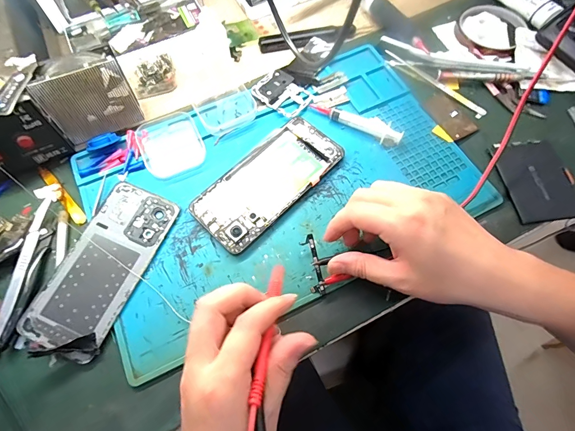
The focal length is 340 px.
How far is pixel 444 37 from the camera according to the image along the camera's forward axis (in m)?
0.434

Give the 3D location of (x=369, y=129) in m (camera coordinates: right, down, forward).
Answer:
(0.087, -0.093, 0.366)

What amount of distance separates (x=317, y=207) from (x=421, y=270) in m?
0.122

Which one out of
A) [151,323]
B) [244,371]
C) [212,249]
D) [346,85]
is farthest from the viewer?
[346,85]

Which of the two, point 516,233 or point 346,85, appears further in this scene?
point 346,85

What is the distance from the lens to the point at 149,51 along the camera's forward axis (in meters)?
0.423

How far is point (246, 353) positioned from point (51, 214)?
0.832 feet

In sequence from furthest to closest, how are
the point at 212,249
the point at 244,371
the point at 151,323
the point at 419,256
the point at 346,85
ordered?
the point at 346,85
the point at 212,249
the point at 151,323
the point at 419,256
the point at 244,371

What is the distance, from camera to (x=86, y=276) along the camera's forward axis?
0.983 feet

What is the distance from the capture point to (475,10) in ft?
1.460

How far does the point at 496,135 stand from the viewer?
36.4 cm

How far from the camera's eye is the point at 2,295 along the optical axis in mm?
297

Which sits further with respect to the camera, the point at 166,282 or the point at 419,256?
the point at 166,282

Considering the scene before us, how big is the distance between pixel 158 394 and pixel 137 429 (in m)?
0.026

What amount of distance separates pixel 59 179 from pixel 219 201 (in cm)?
17.6

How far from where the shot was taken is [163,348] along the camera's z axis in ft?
0.922

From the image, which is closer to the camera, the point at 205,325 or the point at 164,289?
the point at 205,325

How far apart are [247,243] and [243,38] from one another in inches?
11.29

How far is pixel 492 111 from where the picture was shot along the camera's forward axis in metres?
0.383

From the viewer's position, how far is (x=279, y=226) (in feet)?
1.072

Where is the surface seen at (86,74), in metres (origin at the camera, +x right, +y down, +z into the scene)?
(-0.192, -0.134, 0.315)

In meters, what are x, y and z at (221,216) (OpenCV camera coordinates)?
(-0.065, 0.001, 0.325)

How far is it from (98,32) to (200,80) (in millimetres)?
169
